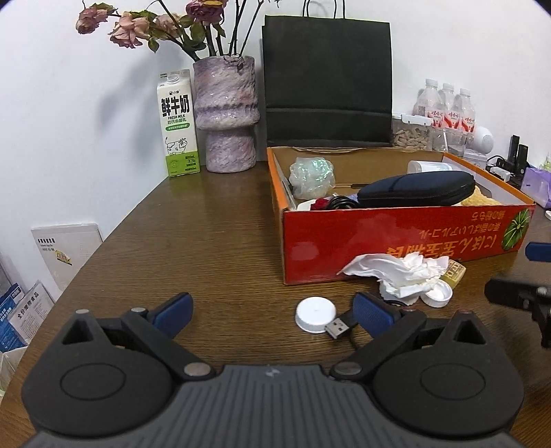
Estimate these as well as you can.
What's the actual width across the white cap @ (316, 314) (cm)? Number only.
2.8

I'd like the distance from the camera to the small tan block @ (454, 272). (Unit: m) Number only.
0.198

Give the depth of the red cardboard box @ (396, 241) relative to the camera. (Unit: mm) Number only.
199

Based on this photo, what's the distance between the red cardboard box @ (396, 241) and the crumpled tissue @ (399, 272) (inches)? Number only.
1.4

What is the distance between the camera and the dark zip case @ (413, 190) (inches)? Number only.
8.2

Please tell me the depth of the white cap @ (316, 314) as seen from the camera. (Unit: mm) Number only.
177

